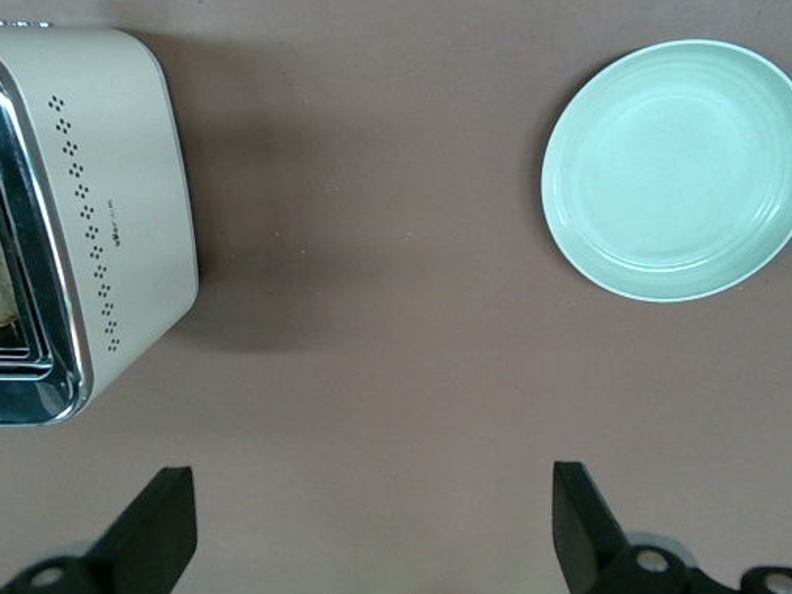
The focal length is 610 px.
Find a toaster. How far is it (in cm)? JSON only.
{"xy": [58, 110], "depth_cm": 35.1}
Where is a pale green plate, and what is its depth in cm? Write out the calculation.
Pixel: (680, 164)
Edge pixels: (680, 41), (680, 300)
Size in the image = 300 − 41 = 259 px
Real size ≈ 19.8 cm
Distance = focal length × real size ÷ size in the image = 610 × 19.8 ÷ 259 = 46.6 cm
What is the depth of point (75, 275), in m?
0.366
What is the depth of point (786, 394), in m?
0.522
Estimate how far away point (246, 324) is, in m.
0.556
